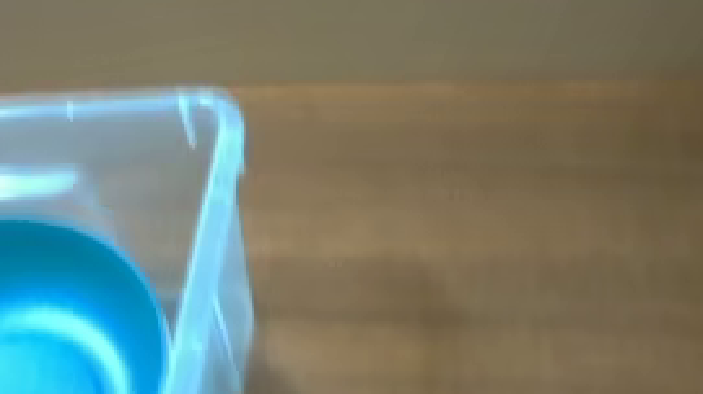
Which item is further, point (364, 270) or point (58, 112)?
point (364, 270)

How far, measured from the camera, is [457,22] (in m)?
0.603

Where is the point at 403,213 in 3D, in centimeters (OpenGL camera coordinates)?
(3.4, -1.1, -53.7)

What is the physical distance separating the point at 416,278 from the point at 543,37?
222 mm

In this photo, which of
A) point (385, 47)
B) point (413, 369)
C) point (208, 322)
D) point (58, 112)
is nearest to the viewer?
point (208, 322)

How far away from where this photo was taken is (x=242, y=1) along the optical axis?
2.006 feet

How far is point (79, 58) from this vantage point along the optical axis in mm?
657

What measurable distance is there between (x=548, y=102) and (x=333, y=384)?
0.905ft

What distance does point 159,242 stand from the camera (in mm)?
455

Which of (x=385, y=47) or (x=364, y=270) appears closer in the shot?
(x=364, y=270)

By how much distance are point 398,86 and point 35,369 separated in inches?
13.04

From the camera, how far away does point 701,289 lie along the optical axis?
46.7 centimetres

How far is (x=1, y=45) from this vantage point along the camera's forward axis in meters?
0.657

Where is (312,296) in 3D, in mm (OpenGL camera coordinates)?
(-22, -59, -494)

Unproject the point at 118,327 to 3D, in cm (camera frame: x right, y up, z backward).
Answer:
(-11.5, -6.5, -42.1)

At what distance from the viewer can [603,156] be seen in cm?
55.6

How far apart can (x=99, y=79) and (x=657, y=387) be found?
0.470m

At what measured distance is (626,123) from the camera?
578 mm

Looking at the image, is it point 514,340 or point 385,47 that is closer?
point 514,340

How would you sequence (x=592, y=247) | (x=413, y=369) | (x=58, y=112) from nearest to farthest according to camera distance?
(x=58, y=112) < (x=413, y=369) < (x=592, y=247)

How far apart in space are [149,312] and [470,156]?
258 millimetres

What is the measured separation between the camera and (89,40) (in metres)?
0.645

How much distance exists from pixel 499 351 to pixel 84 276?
0.220m
